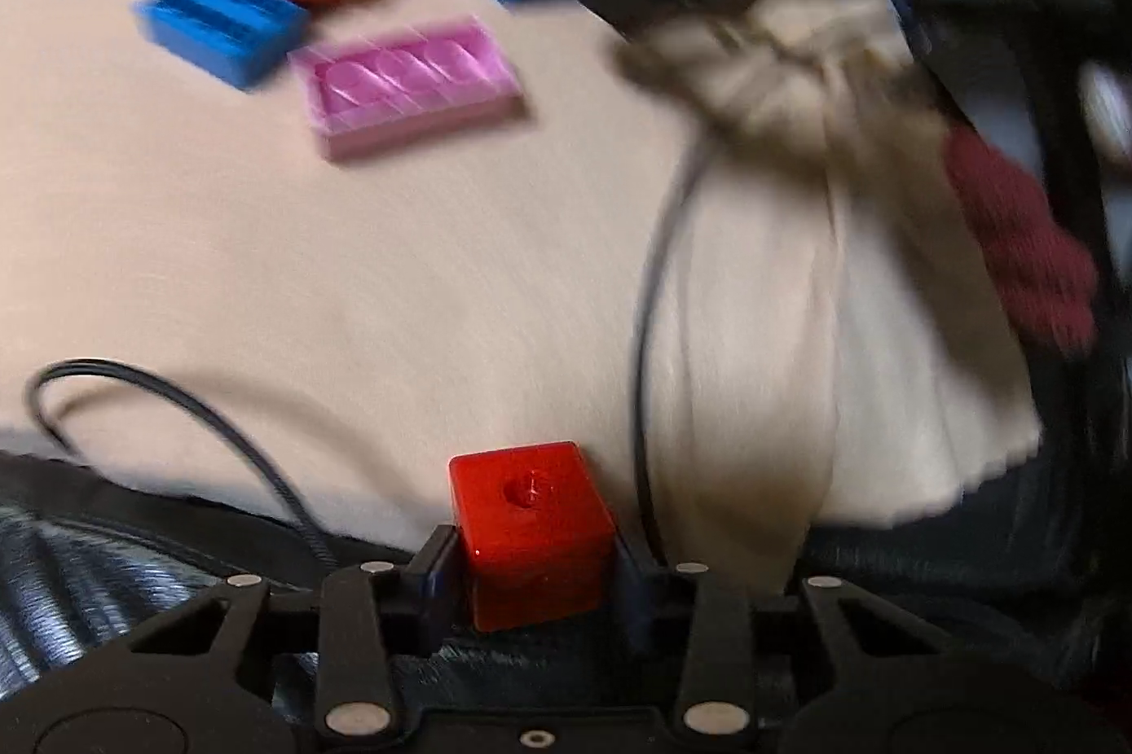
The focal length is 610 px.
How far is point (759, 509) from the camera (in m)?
0.177
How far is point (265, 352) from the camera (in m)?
0.156
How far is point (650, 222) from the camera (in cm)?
19.6
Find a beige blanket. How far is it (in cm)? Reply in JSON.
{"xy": [209, 259], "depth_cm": 16.0}
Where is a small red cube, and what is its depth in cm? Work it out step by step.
Location: (526, 510)
Endpoints: (522, 446), (551, 621)
Size in pixels = sqrt((551 - 522)^2 + (621 - 446)^2) = 177 px
True size: about 4.2 cm
Depth = focal length * true size / size in pixels = 610 * 4.2 / 177 = 14.5 cm
